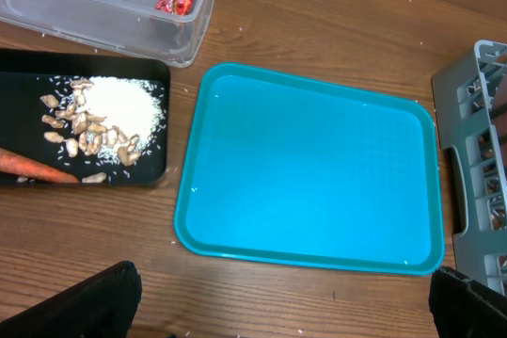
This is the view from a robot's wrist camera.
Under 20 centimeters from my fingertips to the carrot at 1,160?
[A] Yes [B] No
[B] No
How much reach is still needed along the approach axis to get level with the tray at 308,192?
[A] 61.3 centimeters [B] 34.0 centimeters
[B] 34.0 centimeters
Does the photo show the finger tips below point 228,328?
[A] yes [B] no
[B] no
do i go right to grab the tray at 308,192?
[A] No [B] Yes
[B] Yes
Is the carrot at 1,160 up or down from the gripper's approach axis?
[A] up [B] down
[B] down
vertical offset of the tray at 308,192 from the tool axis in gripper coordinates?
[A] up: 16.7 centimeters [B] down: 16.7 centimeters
[B] down: 16.7 centimeters
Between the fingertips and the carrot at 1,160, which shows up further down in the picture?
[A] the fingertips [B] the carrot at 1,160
[A] the fingertips
